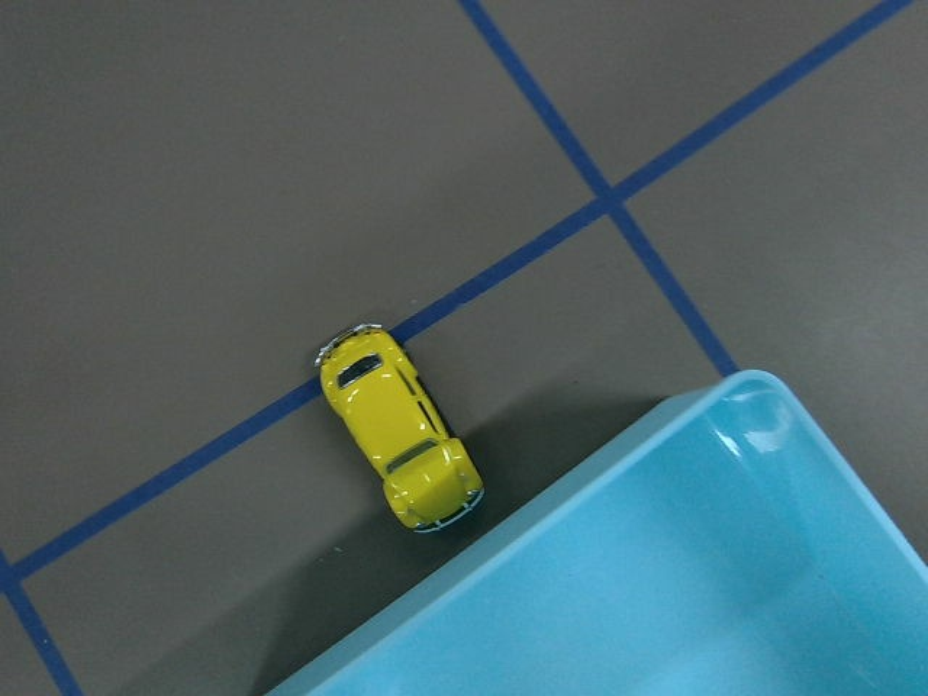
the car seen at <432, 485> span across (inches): 1.7
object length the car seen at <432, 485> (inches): 4.6
